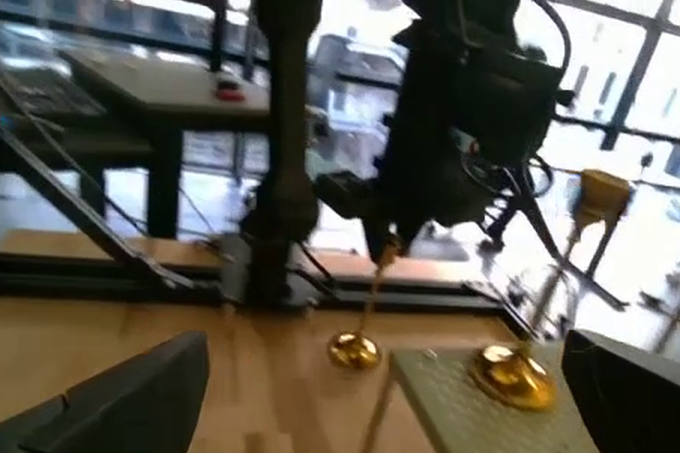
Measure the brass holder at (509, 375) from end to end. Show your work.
Actual span ≈ 5.8 cm
Edge pixels: (491, 346), (533, 410)
Apparent span = √((533 - 491)² + (410 - 346)²) = 77 px
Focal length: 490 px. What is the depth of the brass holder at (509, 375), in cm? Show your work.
Distance = focal length × actual span / apparent span = 490 × 5.8 / 77 = 36.9 cm
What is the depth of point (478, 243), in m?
3.440
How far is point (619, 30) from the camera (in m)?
3.713
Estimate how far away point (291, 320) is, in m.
0.651
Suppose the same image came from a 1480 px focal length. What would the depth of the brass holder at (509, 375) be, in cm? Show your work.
Distance = focal length × actual span / apparent span = 1480 × 5.8 / 77 = 111.5 cm
